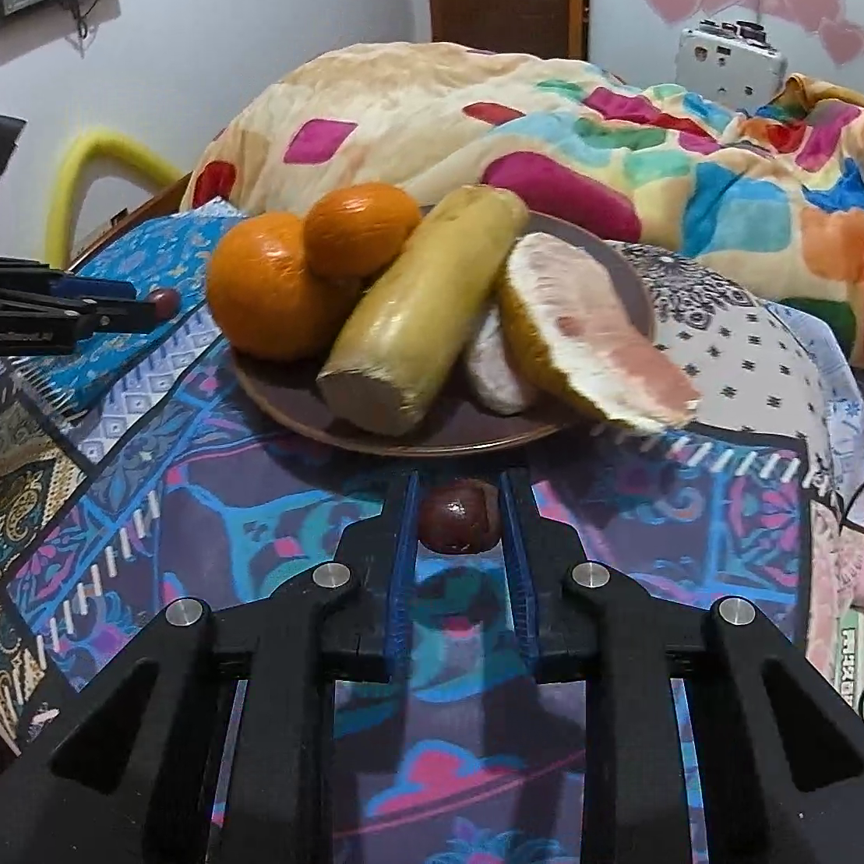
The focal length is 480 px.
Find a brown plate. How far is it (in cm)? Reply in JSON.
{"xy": [456, 426], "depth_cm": 16.8}
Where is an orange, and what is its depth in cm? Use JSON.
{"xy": [357, 229], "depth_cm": 15.6}
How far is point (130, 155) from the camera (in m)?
1.039
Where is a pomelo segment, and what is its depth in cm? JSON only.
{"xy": [573, 341], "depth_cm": 15.2}
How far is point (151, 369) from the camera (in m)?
0.224
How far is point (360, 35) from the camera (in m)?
1.881
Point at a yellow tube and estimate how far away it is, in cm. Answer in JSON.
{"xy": [110, 144], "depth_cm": 95.7}
